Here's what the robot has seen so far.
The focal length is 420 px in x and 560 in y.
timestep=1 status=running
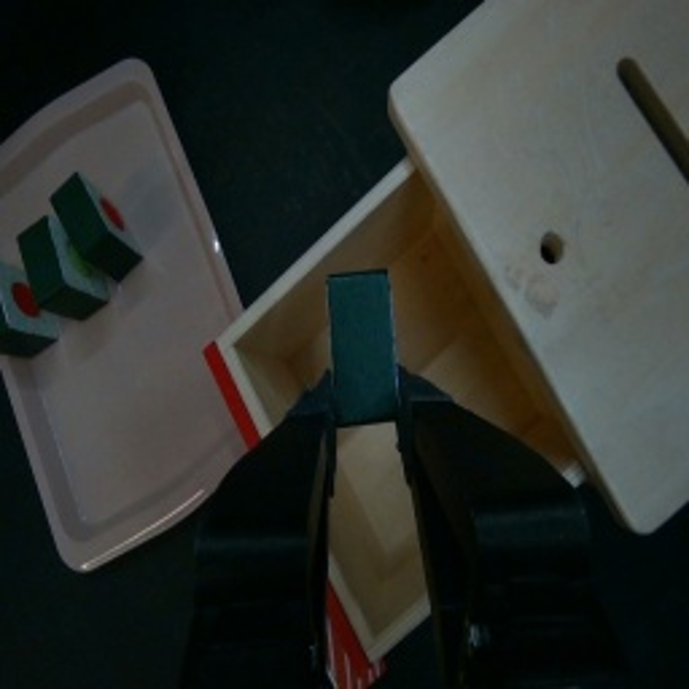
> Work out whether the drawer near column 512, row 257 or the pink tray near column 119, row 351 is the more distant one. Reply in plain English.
That's the pink tray.
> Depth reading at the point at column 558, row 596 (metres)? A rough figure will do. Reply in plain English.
0.07 m from the camera.
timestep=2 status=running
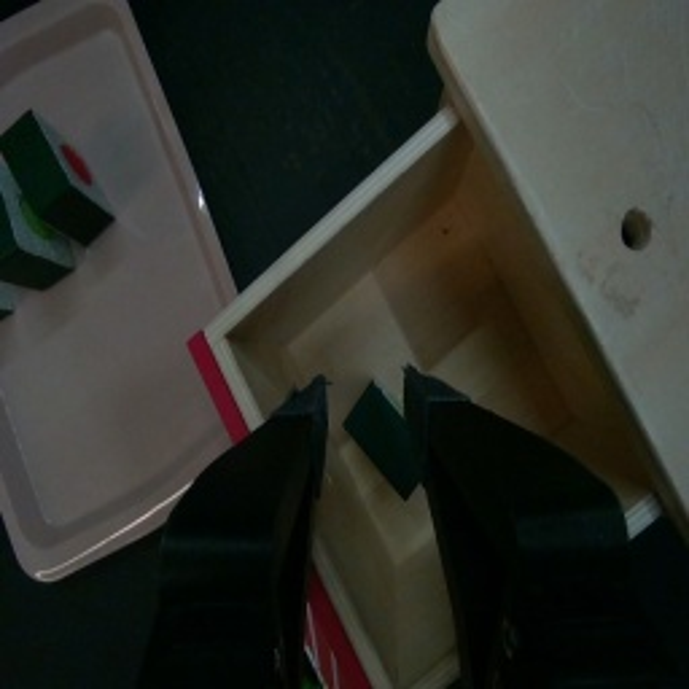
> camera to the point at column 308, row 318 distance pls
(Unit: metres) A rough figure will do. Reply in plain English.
The point at column 308, row 318 sits about 0.21 m away.
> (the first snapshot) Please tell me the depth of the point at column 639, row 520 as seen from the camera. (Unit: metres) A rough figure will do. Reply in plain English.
0.14 m or so.
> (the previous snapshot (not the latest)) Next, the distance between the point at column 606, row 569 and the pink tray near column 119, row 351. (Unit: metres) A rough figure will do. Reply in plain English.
0.30 m or so.
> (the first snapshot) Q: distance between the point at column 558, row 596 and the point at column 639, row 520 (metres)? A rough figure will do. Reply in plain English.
Approximately 0.09 m.
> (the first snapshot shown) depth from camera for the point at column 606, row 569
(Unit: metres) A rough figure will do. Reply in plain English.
The camera is 0.23 m from the point at column 606, row 569.
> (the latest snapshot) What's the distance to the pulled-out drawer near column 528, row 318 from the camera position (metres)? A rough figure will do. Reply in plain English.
Roughly 0.20 m.
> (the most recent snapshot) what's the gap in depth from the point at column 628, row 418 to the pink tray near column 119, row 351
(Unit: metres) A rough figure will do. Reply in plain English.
Estimated 0.11 m.
